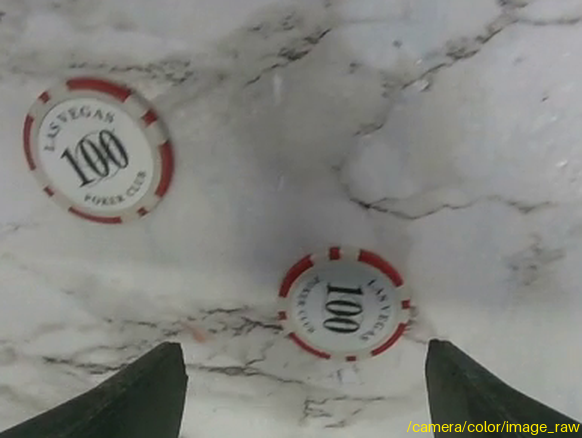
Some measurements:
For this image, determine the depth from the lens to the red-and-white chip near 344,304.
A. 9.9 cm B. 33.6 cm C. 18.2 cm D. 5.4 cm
C.
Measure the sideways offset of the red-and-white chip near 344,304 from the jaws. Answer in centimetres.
Right: 1.1 cm.
